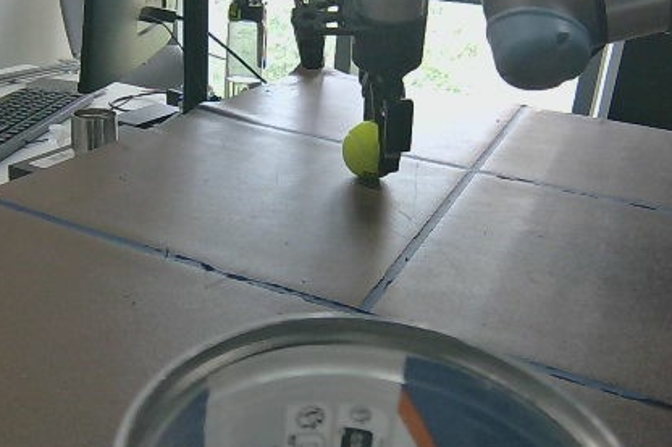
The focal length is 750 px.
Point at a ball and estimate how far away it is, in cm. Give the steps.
Pixel: (361, 146)
Opposite edges: (361, 123), (361, 176)
Size in pixels = 176 - 123 = 53 px
Actual size: about 6.0 cm
Depth = focal length * actual size / size in pixels = 750 * 6.0 / 53 = 84.9 cm
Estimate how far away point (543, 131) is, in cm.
111.0
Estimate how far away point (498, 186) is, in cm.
86.7
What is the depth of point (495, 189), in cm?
86.0
